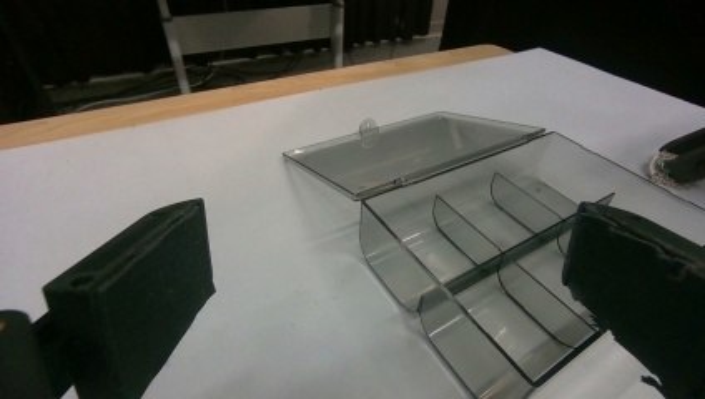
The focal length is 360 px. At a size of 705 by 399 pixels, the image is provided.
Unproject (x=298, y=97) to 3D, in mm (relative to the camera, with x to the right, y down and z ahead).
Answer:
(-61, -116, 407)

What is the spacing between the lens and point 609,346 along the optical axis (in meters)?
0.194

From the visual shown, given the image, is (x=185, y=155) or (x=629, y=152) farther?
(x=629, y=152)

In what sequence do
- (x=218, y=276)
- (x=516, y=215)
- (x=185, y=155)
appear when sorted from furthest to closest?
(x=185, y=155)
(x=516, y=215)
(x=218, y=276)

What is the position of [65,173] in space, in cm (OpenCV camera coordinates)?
(-22.7, -2.1, 28.3)

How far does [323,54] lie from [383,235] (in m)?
2.264

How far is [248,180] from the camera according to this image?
28.8 centimetres

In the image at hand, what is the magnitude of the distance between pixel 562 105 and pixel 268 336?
16.58 inches

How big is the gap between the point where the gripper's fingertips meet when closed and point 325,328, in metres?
0.105

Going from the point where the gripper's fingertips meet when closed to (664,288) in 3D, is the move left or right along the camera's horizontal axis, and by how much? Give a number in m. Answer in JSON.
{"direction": "right", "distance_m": 0.047}

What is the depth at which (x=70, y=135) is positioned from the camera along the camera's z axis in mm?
355

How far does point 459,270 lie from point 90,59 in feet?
6.945

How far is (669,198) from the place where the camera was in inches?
8.95

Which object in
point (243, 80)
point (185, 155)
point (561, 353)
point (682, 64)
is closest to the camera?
point (561, 353)

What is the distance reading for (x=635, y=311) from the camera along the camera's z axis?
0.234 ft

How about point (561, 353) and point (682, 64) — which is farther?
point (682, 64)

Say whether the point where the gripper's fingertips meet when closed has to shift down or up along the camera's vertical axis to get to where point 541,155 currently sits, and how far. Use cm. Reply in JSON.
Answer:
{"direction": "up", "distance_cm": 4.4}

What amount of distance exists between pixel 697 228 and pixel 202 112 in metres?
0.441

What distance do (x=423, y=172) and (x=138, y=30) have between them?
2030 mm

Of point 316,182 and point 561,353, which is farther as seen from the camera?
point 316,182

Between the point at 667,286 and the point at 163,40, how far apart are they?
7.245 ft

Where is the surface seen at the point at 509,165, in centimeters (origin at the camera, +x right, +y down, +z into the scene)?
(12.2, -2.7, 27.9)

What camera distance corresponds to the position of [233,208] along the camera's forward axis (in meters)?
0.263

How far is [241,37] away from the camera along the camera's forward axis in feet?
5.242

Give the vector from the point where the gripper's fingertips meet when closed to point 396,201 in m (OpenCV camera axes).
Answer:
(0.018, -0.006, 0.116)

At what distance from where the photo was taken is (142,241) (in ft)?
0.211

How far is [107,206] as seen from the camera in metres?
0.257
